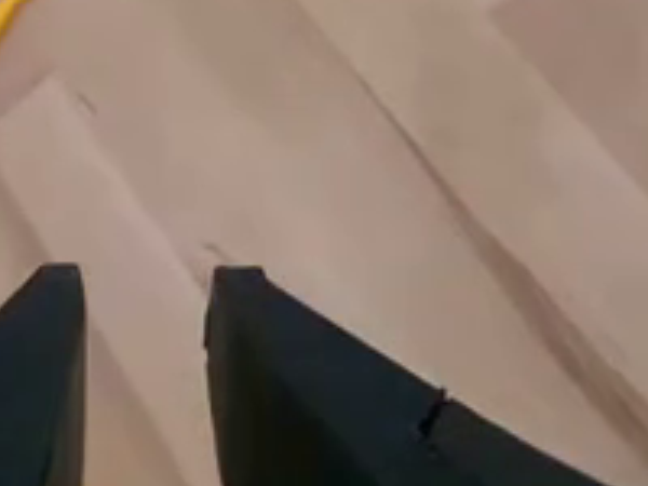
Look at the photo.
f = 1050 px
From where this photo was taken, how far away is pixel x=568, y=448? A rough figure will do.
around 38 cm
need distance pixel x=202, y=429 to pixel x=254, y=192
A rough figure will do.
around 9 cm
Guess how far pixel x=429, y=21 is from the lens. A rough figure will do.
around 39 cm
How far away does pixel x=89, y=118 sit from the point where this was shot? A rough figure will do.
around 40 cm
